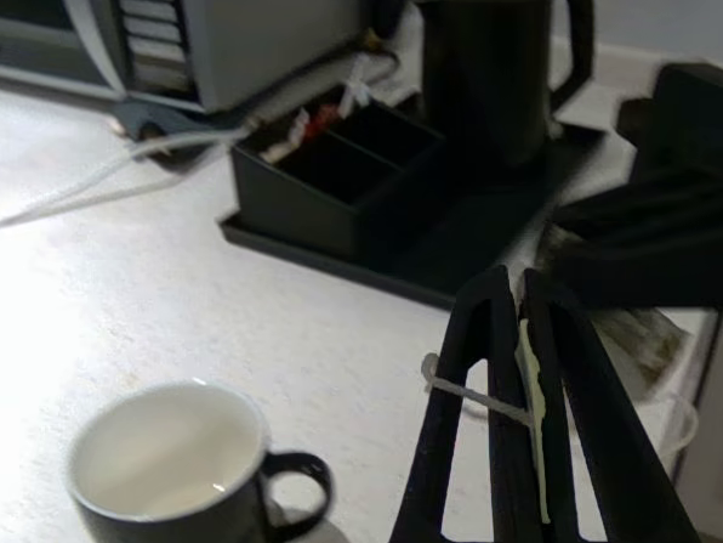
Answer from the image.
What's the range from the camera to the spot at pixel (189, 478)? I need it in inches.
approximately 15.0 inches
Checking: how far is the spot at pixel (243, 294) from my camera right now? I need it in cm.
approximately 62.7 centimetres
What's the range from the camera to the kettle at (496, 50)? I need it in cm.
approximately 65.6 centimetres
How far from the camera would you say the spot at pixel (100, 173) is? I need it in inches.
approximately 31.5 inches
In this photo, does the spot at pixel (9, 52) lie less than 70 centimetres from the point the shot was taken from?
no
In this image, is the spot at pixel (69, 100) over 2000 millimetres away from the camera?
no
